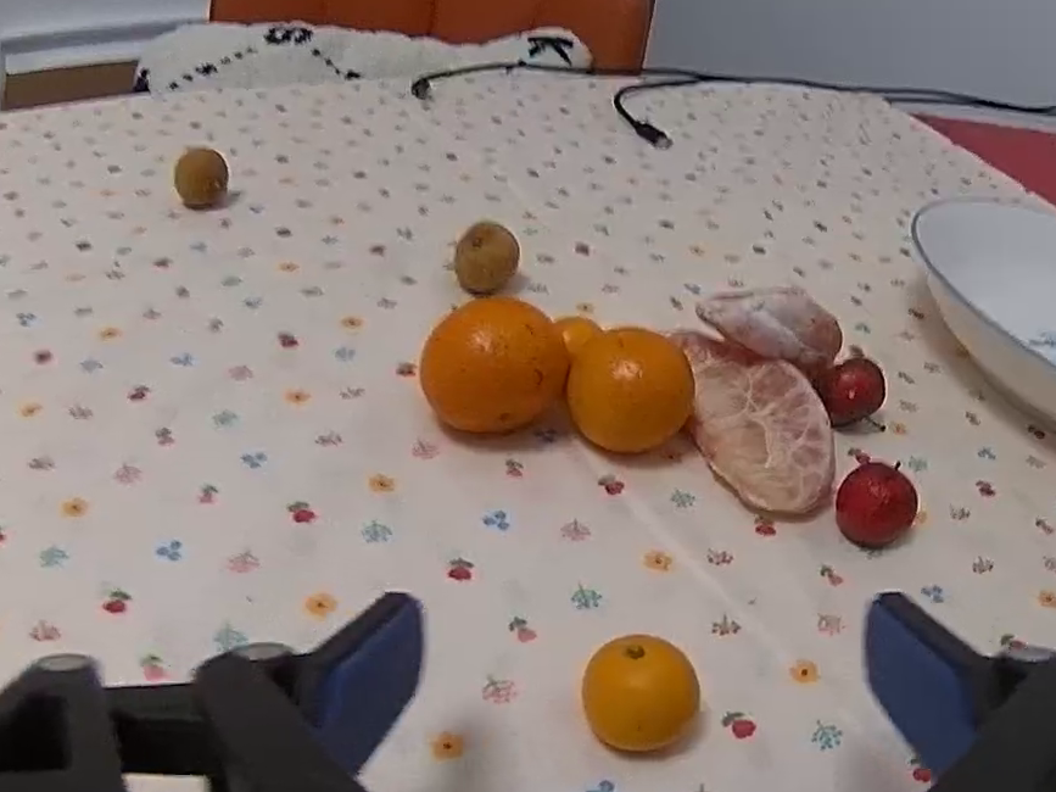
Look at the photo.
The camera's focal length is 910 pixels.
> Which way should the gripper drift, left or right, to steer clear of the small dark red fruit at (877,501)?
Left.
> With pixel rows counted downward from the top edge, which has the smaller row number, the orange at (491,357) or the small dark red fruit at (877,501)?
The orange.
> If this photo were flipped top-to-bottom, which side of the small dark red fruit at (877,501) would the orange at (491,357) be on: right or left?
Left.
